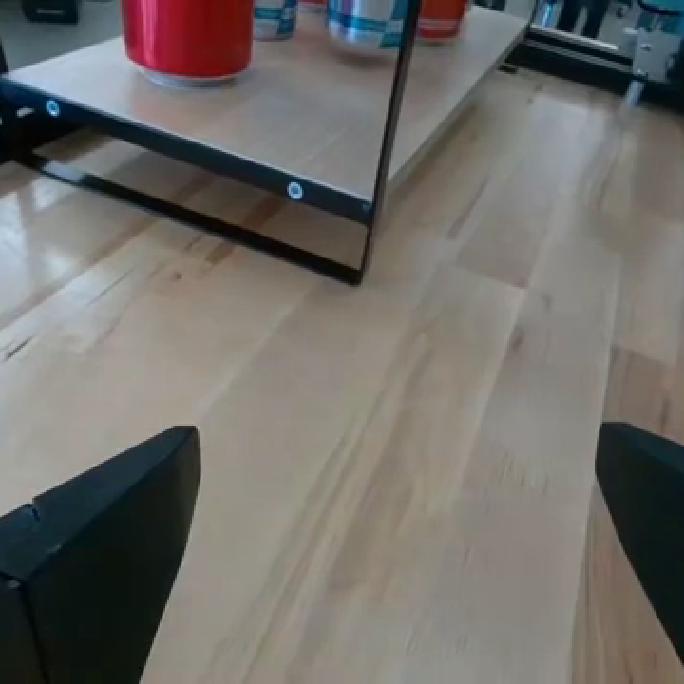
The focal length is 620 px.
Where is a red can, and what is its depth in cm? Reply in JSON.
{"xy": [185, 35], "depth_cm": 29.8}
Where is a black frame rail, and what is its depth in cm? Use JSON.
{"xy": [21, 97], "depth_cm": 29.6}
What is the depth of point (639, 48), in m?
0.579
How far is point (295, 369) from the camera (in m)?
0.240
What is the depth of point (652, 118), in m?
0.536
